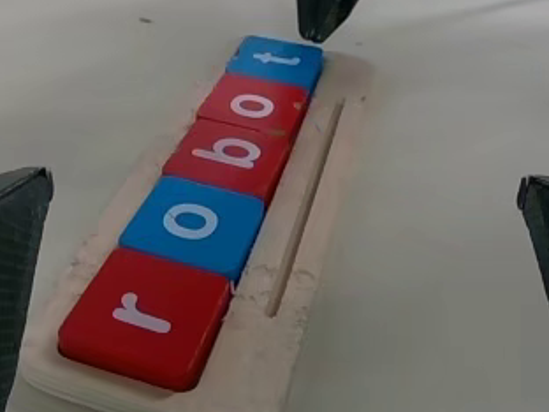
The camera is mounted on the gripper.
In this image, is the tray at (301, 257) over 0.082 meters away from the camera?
yep

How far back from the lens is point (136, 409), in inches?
~5.6 inches

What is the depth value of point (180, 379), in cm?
~14.4 centimeters

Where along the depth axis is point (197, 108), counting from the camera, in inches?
~9.4 inches

